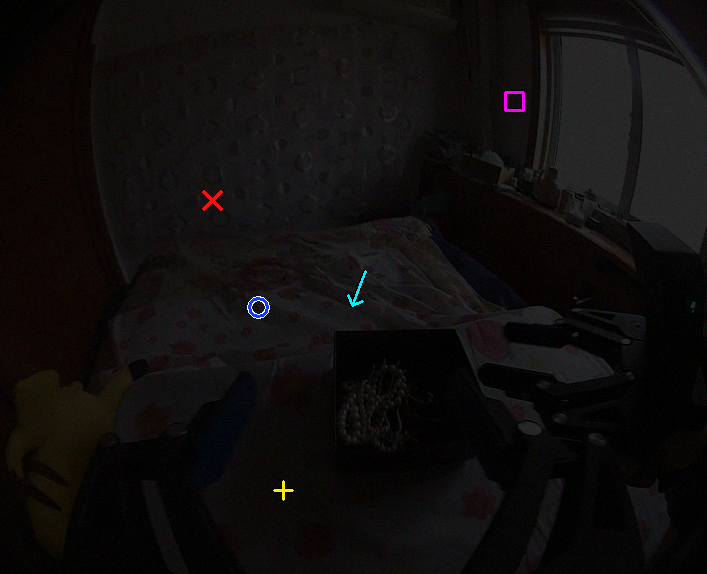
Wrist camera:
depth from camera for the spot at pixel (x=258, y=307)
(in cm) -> 78 cm
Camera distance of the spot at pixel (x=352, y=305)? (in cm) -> 81 cm
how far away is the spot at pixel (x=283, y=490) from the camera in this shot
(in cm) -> 18 cm
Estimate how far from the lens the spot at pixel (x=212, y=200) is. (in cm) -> 160 cm
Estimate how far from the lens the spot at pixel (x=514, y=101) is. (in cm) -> 131 cm
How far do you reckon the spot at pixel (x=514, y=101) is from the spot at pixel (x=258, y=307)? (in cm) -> 213 cm
